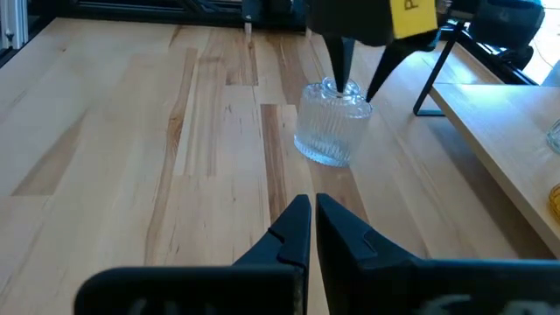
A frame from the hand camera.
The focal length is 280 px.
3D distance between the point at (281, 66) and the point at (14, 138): 32.2 cm
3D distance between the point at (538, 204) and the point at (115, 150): 38.0 cm
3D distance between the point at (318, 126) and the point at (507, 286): 24.4 cm
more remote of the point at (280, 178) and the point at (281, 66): The point at (281, 66)
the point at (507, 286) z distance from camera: 3.5 cm
